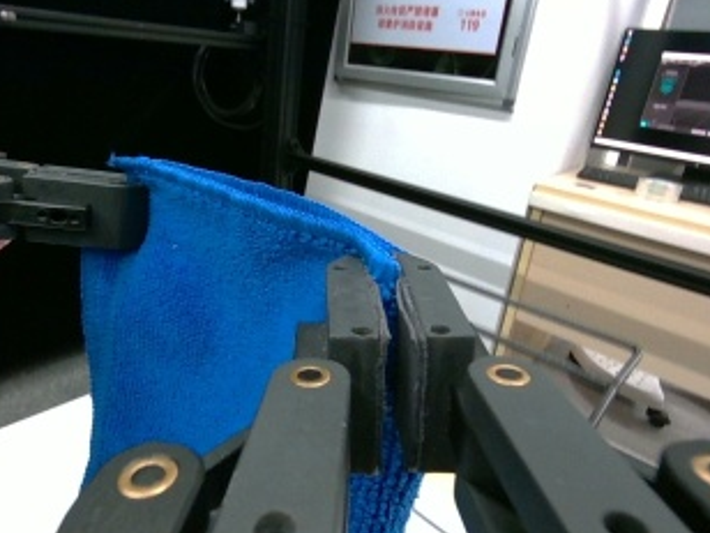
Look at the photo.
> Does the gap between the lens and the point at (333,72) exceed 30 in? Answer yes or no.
Yes.
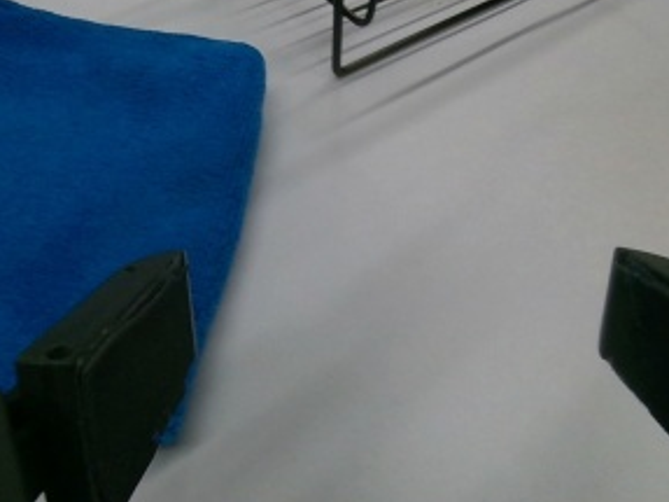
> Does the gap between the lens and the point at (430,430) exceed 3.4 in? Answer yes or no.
Yes.
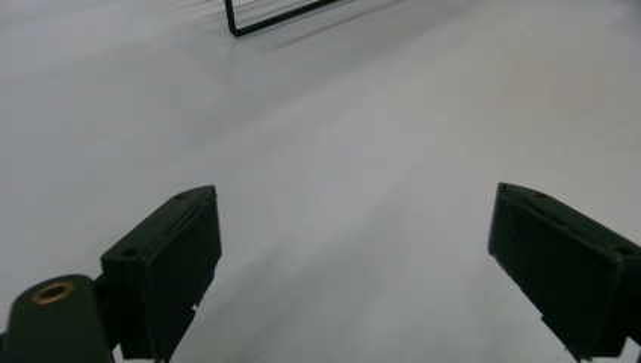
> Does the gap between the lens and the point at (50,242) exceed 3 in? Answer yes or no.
Yes.
